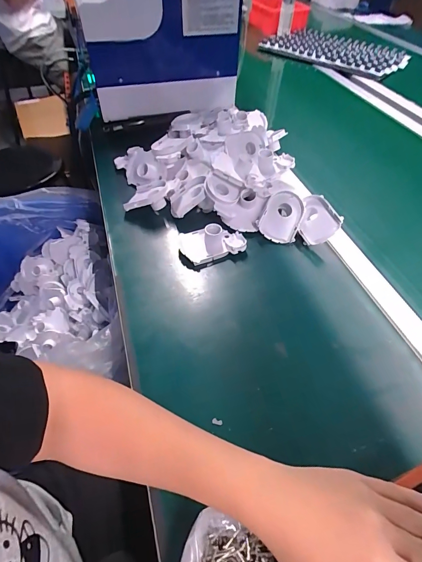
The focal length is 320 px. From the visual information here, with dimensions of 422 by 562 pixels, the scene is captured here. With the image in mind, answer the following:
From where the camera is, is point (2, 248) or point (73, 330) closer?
point (73, 330)

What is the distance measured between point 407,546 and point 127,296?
370 mm

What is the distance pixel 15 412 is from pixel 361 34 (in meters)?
1.508

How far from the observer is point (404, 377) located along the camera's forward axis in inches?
15.37

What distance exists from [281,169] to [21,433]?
531 mm

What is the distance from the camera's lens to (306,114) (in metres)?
1.172

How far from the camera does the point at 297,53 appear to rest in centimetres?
108.7

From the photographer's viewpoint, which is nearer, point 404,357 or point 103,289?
point 404,357

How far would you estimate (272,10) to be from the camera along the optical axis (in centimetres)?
115.9

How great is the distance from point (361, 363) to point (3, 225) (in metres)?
0.815

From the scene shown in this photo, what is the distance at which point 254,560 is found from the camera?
260mm

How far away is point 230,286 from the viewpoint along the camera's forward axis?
1.564ft

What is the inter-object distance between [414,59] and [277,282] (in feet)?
3.627

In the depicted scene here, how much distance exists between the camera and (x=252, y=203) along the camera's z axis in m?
0.541

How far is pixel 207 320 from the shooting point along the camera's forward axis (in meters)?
0.443

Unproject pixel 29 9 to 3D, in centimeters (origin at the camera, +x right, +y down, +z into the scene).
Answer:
(-67.8, -101.5, 121.1)

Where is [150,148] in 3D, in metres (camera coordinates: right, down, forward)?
(-0.112, -0.247, 0.602)

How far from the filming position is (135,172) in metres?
0.605

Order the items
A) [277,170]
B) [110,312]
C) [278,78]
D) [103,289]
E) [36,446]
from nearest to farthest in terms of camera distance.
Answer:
[36,446]
[277,170]
[110,312]
[103,289]
[278,78]

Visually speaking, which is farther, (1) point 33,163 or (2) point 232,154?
(1) point 33,163

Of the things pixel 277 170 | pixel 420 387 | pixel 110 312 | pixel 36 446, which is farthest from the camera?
pixel 110 312

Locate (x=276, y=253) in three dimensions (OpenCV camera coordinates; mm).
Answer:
(105, -45, 521)

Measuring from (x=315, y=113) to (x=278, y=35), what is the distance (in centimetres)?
29.5
